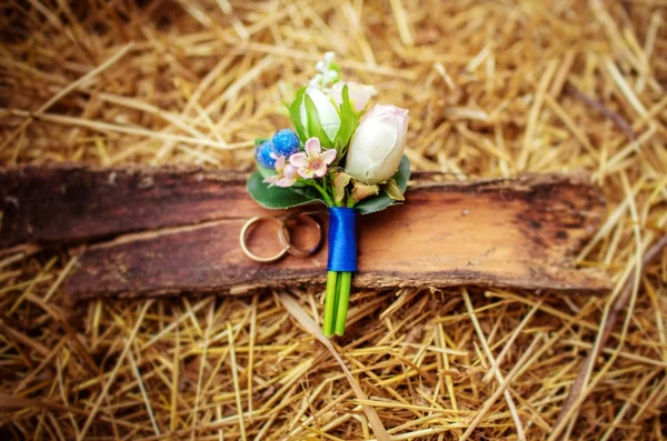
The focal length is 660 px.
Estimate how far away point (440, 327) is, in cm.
30.6
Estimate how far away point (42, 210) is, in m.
0.322
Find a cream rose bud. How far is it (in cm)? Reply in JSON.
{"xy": [377, 144], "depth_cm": 27.2}
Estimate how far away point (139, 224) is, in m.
0.318
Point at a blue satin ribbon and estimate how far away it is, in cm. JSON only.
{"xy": [342, 239], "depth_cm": 28.8}
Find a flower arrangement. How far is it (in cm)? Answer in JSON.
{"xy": [335, 168], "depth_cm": 28.2}
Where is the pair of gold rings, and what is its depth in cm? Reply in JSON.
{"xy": [282, 236], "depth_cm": 30.0}
